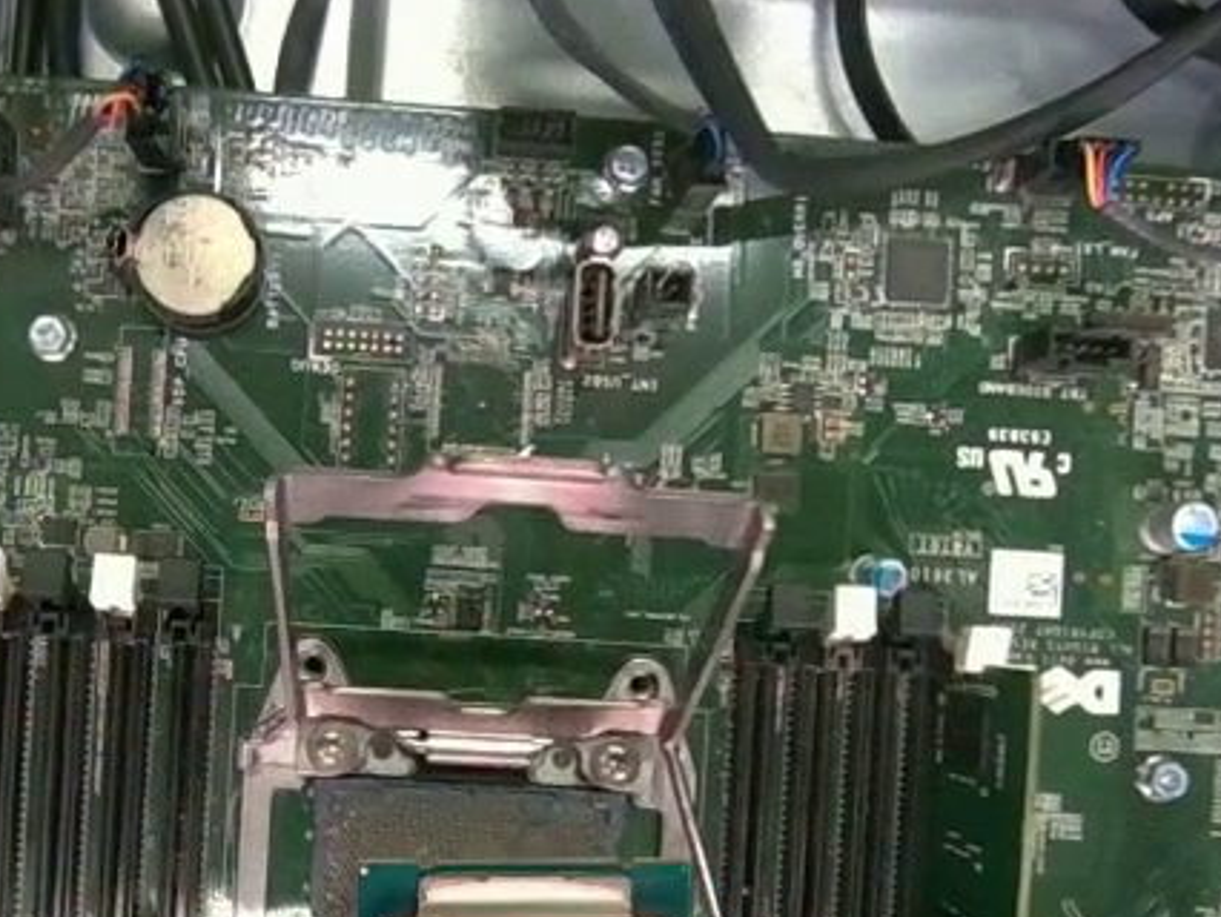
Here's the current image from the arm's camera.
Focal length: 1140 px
Is the coin battery at (196, 256) the wrong answer to 'which is more to the left in this image, the coin battery at (196, 256) or the socket at (468, 841)?'
No
Rotate the picture 90 degrees clockwise: which edge, top or bottom, is the green motherboard at (408, 368) now closer to?
Top
A point further along the ray from the socket at (468, 841) past the coin battery at (196, 256) lies on which side of the coin battery at (196, 256), left or right?
Left
Which side, right or left, should the arm veer to avoid clipping the green motherboard at (408, 368)?
Right
